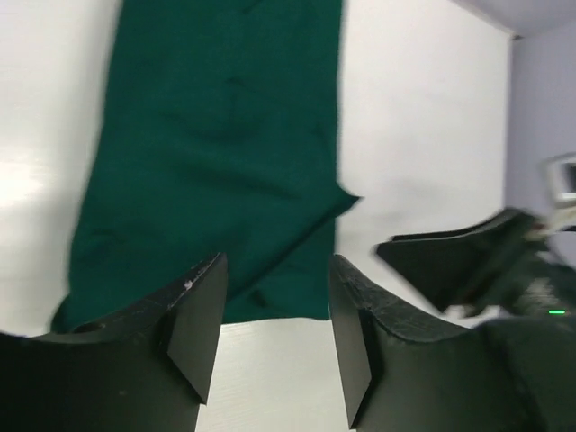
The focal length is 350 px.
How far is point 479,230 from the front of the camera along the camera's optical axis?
0.265 meters

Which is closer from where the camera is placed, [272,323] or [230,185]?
[230,185]

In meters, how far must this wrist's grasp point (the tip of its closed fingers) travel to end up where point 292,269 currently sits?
0.249

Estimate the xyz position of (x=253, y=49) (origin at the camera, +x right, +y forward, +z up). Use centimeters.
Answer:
(-4.1, 38.6, 18.8)

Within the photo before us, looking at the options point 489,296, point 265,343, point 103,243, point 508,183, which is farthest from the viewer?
point 508,183

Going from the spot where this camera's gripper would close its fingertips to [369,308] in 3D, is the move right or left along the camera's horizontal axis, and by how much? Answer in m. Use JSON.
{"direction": "right", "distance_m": 0.027}

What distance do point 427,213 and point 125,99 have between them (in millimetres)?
460

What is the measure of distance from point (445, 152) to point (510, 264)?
379 millimetres

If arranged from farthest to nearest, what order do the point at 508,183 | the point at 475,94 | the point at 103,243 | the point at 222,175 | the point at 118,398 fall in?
the point at 508,183 → the point at 475,94 → the point at 222,175 → the point at 103,243 → the point at 118,398

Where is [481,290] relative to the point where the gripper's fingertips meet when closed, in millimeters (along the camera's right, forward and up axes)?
(153, 120, -37)

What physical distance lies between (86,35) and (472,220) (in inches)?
24.96

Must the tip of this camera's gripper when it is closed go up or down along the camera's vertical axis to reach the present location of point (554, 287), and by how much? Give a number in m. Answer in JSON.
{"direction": "down", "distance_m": 0.033}

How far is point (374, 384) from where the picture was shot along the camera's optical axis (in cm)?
8.7

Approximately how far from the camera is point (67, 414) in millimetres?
60

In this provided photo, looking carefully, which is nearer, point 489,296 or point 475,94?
point 489,296

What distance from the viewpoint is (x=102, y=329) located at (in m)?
0.078

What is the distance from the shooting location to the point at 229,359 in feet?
1.258

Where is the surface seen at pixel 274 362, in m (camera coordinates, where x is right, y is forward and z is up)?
(-0.019, 0.417, -0.168)

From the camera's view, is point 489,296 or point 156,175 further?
point 156,175

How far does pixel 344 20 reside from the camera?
45.6 cm

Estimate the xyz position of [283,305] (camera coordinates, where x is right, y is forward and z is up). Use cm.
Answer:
(-0.8, 38.3, -9.2)

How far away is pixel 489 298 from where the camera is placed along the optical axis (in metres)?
0.267

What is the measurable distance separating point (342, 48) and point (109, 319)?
1.509 ft

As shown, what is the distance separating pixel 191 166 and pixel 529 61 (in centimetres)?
69.2

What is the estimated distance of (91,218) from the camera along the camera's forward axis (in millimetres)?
300

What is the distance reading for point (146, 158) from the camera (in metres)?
0.322

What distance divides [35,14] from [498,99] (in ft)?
2.418
